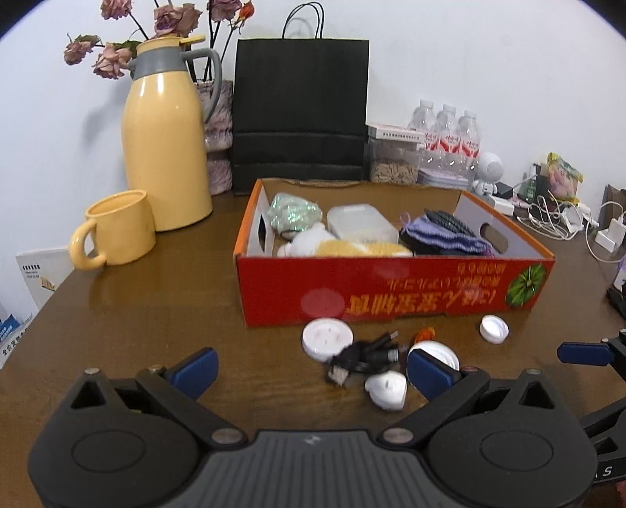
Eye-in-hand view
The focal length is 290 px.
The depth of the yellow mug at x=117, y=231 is 30.6 cm.
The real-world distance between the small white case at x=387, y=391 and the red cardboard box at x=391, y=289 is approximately 8.5 cm.
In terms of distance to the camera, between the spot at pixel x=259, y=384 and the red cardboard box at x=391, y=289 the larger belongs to the red cardboard box at x=391, y=289.
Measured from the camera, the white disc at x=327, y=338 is 22.7 cm away.
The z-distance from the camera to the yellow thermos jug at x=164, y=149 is 34.8 cm.
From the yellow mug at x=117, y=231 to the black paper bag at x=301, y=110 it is 38.6 cm.
